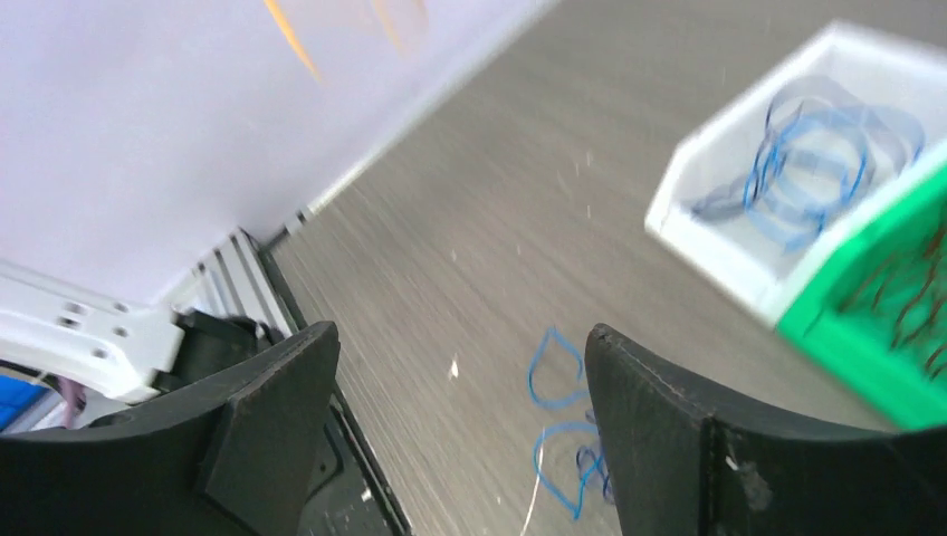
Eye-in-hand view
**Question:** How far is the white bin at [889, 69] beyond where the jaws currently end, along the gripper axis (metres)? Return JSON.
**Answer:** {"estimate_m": 0.223}

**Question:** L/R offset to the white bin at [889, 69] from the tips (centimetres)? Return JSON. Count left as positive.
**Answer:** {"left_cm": -28.2}

